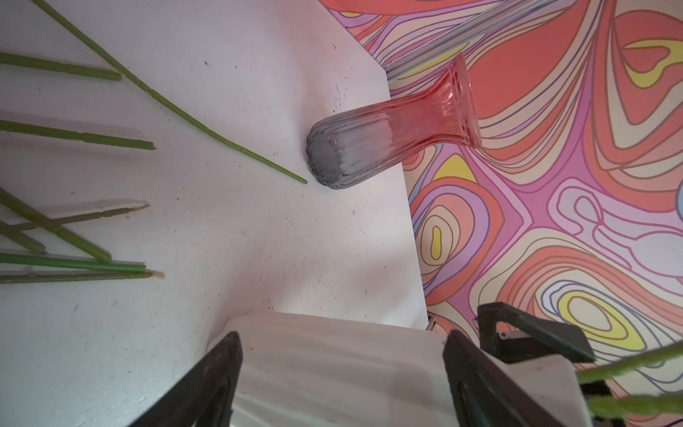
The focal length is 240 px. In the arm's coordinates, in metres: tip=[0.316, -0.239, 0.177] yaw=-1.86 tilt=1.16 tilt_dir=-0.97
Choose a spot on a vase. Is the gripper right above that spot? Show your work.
Vase: pixel (359, 141)
Where the gripper would land: (163, 323)
Gap right in the image ~ 0.145 m
Gap up in the image ~ 0.194 m
Image right, in the arm's axes = (cos(yaw), sin(yaw)) = (cos(-1.86), sin(-1.86)) = (-0.285, -0.958)
Image up, in the arm's axes = (-sin(yaw), cos(yaw)) = (0.958, -0.285)
Move = gap right * image right + gap up * image up = 0.145 * (-0.285, -0.958) + 0.194 * (0.958, -0.285) = (0.145, -0.194) m
Target = tip + move = (0.316, -0.239) + (0.145, -0.194) = (0.461, -0.433) m
Distance to move = sqrt(0.145**2 + (-0.194)**2) = 0.242 m
Lined up (within 0.02 m)? 0.242 >= 0.02, so no
